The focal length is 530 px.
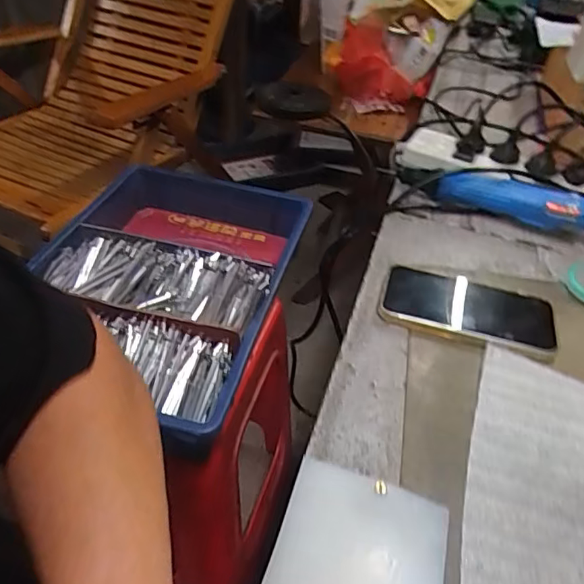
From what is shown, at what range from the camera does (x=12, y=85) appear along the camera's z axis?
49.21 inches

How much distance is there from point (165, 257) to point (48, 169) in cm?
72.8

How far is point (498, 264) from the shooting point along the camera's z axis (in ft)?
1.69

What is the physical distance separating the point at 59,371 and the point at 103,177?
3.240 feet

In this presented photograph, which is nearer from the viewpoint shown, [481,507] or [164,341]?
[481,507]

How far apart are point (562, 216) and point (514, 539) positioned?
13.47 inches

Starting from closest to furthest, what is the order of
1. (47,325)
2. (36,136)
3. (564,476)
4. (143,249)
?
(47,325) < (564,476) < (143,249) < (36,136)

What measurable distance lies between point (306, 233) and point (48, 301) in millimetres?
1267

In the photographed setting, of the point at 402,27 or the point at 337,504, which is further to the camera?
the point at 402,27

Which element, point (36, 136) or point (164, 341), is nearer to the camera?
point (164, 341)

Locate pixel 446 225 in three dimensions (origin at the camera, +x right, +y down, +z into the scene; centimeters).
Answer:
(16.3, -7.0, 56.1)

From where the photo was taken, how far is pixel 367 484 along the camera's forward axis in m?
0.33

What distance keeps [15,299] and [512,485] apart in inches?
12.25

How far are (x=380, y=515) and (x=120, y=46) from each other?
4.145 feet

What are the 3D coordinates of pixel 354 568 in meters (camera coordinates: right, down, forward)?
(0.034, 0.150, 0.287)

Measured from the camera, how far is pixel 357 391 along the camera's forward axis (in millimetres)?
389

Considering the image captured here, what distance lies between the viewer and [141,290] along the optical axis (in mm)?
582

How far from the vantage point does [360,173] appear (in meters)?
1.65

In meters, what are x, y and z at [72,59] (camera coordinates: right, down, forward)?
(-0.546, -0.578, 1.317)

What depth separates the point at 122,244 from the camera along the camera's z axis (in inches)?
23.68

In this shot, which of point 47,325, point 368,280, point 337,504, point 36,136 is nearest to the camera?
point 47,325

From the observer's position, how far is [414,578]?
11.31 inches

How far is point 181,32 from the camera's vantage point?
1.22 meters
